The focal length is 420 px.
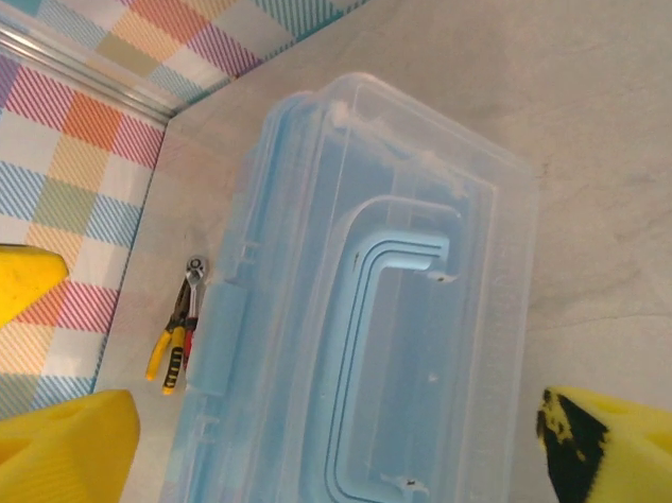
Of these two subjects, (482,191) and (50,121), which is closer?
(482,191)

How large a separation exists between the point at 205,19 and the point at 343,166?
0.53 metres

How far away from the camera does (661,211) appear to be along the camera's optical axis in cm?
22.1

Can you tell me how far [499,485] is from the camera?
0.781 feet

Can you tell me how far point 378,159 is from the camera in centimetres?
19.3

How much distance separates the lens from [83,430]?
74 millimetres

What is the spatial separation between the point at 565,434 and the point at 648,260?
0.18m

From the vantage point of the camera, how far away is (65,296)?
76.4 cm

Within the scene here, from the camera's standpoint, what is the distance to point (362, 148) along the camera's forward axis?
0.618ft

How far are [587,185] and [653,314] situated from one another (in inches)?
3.24

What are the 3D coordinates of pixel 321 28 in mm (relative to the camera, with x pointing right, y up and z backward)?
(-20, 293, -544)

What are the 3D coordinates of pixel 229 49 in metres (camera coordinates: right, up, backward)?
(-0.162, 0.309, -0.632)

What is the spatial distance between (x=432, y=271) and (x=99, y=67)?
83.0cm

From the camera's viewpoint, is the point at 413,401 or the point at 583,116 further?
the point at 583,116

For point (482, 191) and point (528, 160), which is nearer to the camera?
point (482, 191)

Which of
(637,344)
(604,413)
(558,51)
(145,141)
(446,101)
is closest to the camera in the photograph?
(604,413)

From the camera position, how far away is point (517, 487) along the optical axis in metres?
0.23

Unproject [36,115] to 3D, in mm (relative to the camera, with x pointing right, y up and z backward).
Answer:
(-537, 245, -734)

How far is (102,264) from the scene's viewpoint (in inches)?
31.83

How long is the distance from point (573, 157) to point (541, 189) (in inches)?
1.02

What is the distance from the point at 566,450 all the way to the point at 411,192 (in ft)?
0.44

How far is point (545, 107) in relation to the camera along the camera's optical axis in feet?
0.93

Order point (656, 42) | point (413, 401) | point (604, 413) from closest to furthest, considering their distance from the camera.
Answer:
point (604, 413), point (413, 401), point (656, 42)
